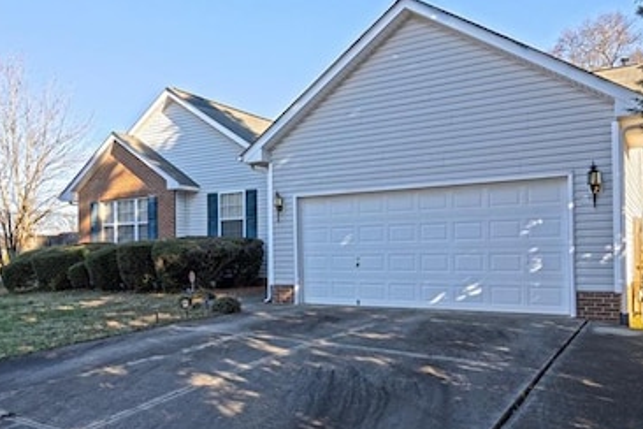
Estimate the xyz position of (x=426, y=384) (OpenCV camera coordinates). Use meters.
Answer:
(1.00, 1.63, 5.14)

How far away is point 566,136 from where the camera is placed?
8.95m

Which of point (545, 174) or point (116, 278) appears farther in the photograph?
point (116, 278)

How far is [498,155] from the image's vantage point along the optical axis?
9.42 meters

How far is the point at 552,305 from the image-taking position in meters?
8.98

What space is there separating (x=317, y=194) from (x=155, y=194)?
24.3ft

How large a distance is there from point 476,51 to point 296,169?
4372 mm

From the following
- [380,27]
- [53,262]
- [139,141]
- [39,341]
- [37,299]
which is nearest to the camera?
[39,341]

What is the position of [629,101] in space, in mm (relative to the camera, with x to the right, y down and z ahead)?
(4741, -1760, 8204)

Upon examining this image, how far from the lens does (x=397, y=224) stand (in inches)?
407

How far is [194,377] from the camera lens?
540 cm

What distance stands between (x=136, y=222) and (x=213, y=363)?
39.9ft

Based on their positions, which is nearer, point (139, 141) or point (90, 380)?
point (90, 380)

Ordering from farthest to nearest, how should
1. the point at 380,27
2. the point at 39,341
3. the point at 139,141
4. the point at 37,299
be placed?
the point at 139,141 → the point at 37,299 → the point at 380,27 → the point at 39,341

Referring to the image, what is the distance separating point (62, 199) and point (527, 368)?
17.6 meters

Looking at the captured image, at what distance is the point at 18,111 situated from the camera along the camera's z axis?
19947 millimetres

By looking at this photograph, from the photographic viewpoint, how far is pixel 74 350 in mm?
6642

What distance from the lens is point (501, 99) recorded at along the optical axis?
9471 mm

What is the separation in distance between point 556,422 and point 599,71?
12195 mm

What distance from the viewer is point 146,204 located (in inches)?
659

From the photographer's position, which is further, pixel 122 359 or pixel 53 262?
pixel 53 262

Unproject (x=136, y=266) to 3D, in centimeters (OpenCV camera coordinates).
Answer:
(-490, 135, 1362)

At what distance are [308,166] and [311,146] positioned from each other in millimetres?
427
